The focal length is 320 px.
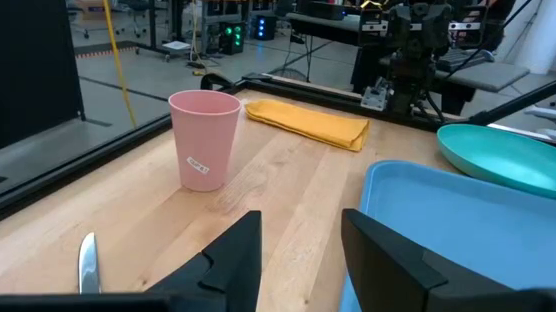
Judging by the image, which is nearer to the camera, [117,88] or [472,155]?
[472,155]

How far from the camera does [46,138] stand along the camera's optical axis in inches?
93.36

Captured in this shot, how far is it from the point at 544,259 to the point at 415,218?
5.74 inches

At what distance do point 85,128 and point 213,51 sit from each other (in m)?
2.283

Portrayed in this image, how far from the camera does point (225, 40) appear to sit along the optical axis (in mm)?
4424

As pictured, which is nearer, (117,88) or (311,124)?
(311,124)

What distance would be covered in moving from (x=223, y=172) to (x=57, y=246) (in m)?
0.191

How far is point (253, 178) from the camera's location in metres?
0.451

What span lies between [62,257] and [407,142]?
0.594m

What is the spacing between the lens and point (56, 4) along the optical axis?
2.245 metres

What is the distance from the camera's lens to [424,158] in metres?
0.596

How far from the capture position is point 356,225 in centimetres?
9.1

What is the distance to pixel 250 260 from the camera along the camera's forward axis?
8.1 centimetres

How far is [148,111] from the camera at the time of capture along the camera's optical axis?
112.09 inches

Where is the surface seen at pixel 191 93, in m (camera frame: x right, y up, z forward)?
(-0.106, 0.077, 0.396)

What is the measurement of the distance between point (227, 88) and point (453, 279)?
2.495 ft

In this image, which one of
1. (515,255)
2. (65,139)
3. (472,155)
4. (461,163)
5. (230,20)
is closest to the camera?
(515,255)

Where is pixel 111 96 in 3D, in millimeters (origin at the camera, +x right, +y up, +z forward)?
(-1649, 589, 3159)

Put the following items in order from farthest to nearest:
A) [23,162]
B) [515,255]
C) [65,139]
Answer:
[65,139] → [23,162] → [515,255]

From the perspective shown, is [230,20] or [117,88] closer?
[117,88]

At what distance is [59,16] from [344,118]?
250.7 cm

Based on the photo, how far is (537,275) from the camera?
35.4cm

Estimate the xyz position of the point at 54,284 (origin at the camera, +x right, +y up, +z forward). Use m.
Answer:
(-0.185, -0.106, 0.257)
